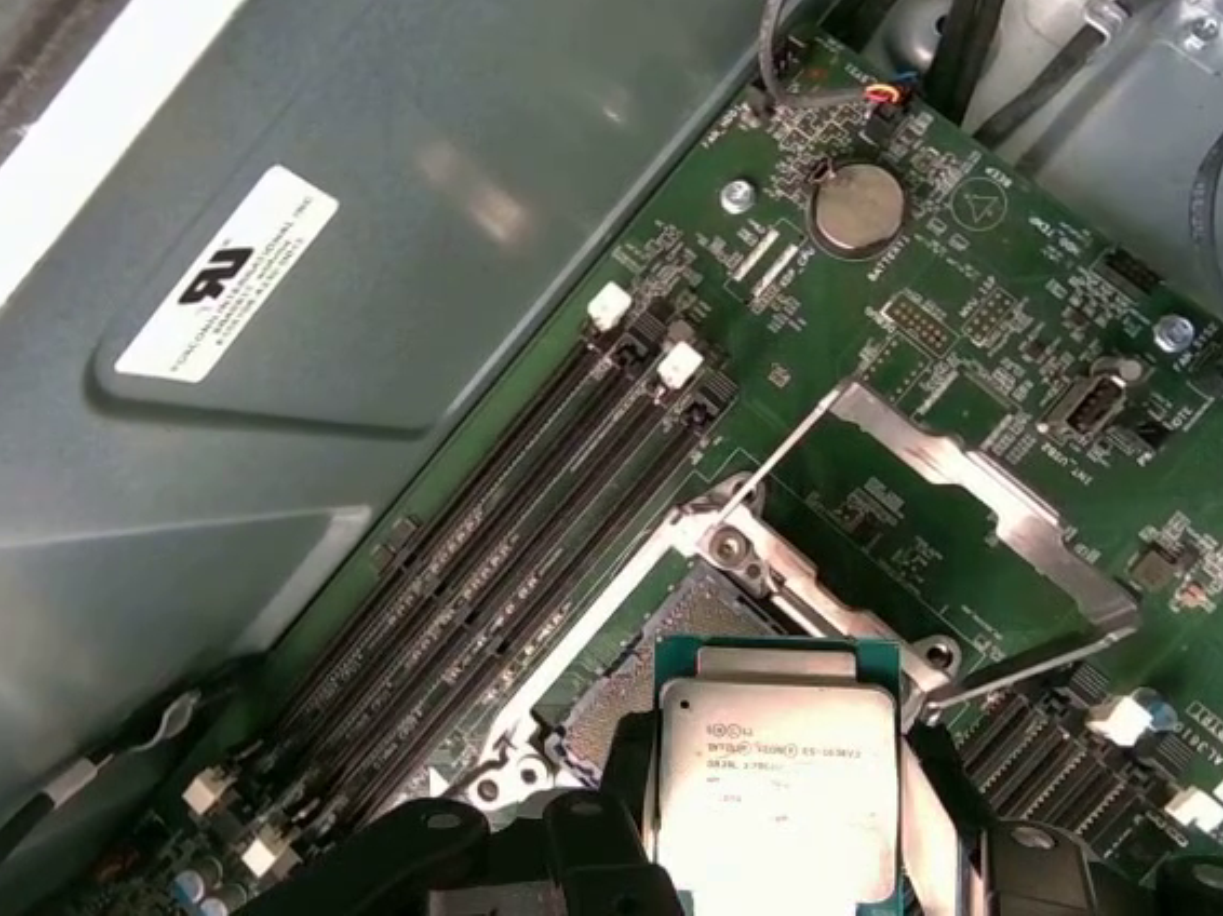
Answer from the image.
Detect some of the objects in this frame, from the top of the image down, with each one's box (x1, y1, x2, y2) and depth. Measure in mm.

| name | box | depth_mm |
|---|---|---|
| silver screw | [1182, 17, 1223, 52] | 198 |
| silver screw | [720, 179, 756, 216] | 201 |
| silver screw | [1152, 313, 1197, 354] | 184 |
| black RAM slot | [309, 374, 635, 769] | 209 |
| metal CPU socket bracket | [713, 380, 1141, 713] | 135 |
| silver screw | [711, 527, 750, 568] | 191 |
| silver screw | [1011, 825, 1057, 849] | 105 |

